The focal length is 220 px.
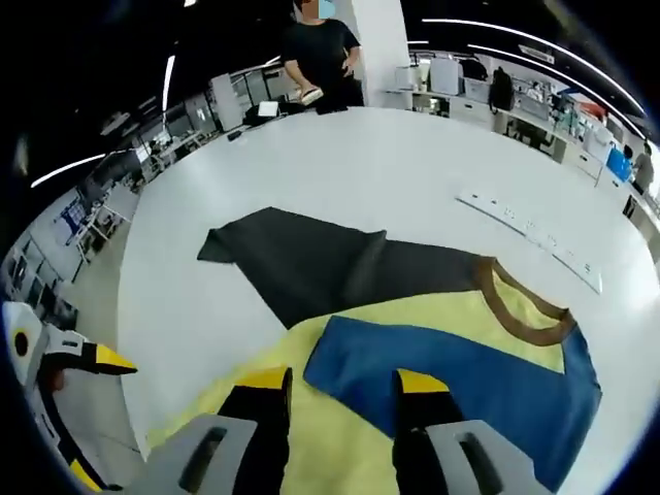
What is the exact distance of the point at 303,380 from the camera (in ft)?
0.532

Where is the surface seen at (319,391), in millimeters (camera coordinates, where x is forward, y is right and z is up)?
(155, -15, -100)

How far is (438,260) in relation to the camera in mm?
216

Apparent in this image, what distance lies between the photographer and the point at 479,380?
0.132 meters

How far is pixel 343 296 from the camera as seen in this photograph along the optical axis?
0.682 feet

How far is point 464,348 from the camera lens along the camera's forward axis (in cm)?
15.2

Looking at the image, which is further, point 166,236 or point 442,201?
point 166,236

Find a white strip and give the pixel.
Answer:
(531, 242)

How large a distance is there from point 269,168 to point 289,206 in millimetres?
204

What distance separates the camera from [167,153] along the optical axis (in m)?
3.115

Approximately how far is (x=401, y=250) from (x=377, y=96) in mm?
2626

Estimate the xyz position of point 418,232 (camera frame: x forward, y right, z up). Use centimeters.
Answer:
(25.1, 9.7, 4.2)

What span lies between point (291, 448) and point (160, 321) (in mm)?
247

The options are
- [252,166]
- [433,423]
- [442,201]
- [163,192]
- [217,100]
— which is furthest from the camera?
[217,100]

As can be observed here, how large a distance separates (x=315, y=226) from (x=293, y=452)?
255 mm

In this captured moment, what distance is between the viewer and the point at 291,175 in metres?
0.407

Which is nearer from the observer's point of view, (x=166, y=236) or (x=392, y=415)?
(x=392, y=415)

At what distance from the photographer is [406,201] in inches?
11.53
